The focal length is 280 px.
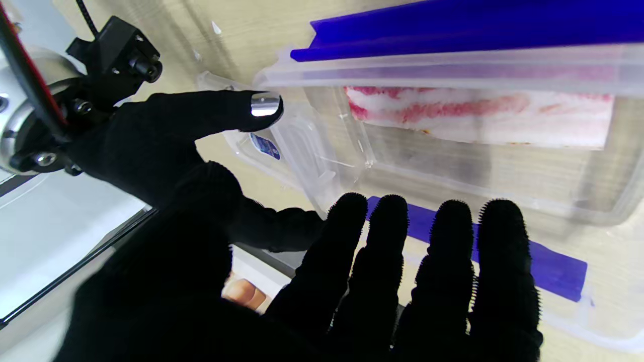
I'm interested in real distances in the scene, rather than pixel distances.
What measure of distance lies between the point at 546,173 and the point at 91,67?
27.8 centimetres

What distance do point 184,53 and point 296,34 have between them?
0.600 feet

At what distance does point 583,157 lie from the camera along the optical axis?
0.135 m

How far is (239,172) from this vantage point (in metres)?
0.448

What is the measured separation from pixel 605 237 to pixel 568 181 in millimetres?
44

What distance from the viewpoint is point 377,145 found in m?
0.217

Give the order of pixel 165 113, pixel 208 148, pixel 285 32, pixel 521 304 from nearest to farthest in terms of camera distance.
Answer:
1. pixel 521 304
2. pixel 165 113
3. pixel 285 32
4. pixel 208 148

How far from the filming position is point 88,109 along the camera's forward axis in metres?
0.167

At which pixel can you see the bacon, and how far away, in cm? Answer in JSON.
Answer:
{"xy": [478, 113], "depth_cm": 14.9}

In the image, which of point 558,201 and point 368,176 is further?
point 368,176

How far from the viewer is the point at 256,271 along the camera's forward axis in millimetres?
684

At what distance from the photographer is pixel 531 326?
0.312ft

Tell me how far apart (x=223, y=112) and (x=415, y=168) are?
0.140 m

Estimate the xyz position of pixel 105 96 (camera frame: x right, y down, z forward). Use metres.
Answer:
(-0.146, -0.055, 0.177)

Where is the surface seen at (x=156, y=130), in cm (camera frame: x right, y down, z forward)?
(-9.0, -2.7, 14.2)

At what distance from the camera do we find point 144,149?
14.4 cm

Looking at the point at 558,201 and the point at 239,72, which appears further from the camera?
the point at 239,72

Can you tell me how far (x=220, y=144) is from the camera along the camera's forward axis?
0.417m
